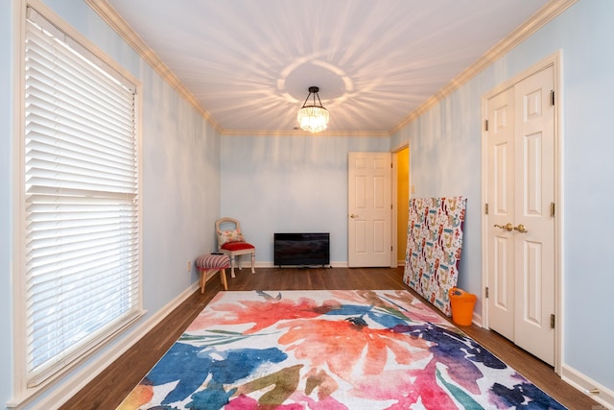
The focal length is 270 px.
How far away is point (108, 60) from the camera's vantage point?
6.52ft

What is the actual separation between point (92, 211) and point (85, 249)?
0.26 metres

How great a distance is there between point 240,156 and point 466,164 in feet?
12.3

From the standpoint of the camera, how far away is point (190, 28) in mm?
2141

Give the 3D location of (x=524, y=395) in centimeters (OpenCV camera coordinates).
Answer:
(132, 115, 163)

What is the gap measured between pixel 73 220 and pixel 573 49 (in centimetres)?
340

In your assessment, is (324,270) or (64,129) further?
(324,270)

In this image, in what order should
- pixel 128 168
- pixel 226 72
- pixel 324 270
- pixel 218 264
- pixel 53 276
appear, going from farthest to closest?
pixel 324 270
pixel 218 264
pixel 226 72
pixel 128 168
pixel 53 276

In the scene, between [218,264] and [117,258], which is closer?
[117,258]

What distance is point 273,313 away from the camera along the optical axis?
2885 millimetres

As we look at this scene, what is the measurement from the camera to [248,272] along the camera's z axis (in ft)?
15.4

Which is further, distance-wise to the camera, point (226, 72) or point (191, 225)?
point (191, 225)

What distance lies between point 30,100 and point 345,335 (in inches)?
105

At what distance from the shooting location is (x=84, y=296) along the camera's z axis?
1771mm

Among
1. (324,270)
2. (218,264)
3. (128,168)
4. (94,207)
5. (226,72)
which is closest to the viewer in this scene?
(94,207)

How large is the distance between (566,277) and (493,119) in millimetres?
1441

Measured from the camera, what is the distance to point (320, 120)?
307cm

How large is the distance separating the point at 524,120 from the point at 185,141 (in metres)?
3.52

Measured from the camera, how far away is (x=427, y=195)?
371 cm

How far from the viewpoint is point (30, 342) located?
4.57ft

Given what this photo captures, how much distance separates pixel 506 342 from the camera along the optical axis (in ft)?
7.49

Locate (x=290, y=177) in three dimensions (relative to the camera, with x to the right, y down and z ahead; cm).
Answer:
(-32, -53, 512)

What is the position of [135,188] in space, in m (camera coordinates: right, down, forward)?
(-1.48, -0.14, 2.32)
